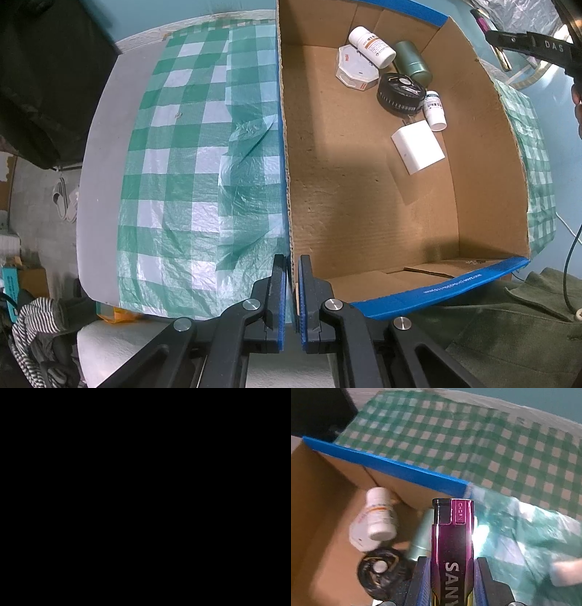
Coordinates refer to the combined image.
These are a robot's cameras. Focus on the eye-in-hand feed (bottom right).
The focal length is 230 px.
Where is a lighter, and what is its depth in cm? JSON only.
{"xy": [451, 568], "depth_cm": 10.5}
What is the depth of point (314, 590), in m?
0.266
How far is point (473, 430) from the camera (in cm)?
75.2
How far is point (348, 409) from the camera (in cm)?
111.0
